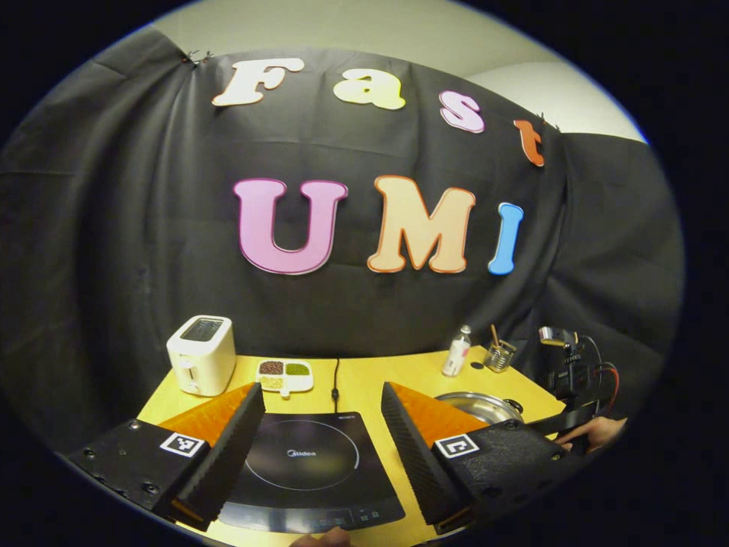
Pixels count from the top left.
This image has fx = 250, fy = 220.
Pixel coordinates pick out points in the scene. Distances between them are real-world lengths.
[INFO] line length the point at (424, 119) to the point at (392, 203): 38 centimetres
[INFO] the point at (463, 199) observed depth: 70 centimetres
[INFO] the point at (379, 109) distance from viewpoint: 60 centimetres
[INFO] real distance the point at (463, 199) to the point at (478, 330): 57 centimetres
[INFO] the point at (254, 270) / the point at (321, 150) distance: 44 centimetres
